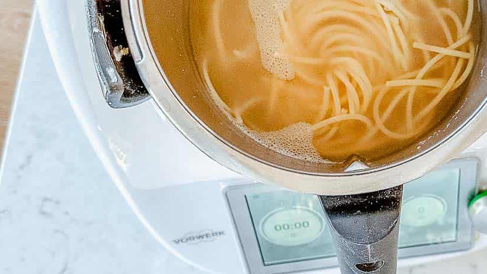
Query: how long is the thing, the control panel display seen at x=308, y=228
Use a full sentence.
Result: The object referred to as the control panel display seen at x=308, y=228 is roughly 14.3 cm long.
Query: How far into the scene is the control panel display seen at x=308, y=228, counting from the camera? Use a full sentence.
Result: In camera coordinates, the control panel display seen at x=308, y=228 has a depth of 68.2 cm.
